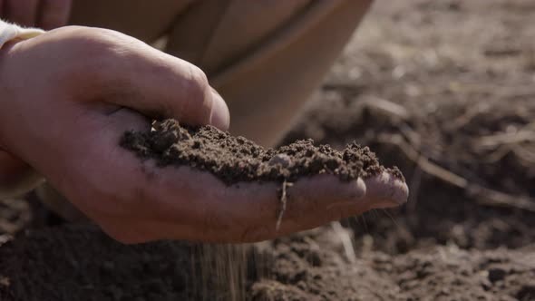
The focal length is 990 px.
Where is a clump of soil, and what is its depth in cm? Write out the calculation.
Position in the image: (248, 155)
Edges: (122, 141), (400, 174)
Apparent size = √((400 - 122)² + (174 - 141)²) = 280 px
Real size ≈ 11.5 cm
Distance from the camera = focal length × real size / apparent size = 990 × 11.5 / 280 = 40.7 cm
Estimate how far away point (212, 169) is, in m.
0.40
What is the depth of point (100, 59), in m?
0.41
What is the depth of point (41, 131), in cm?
41.6
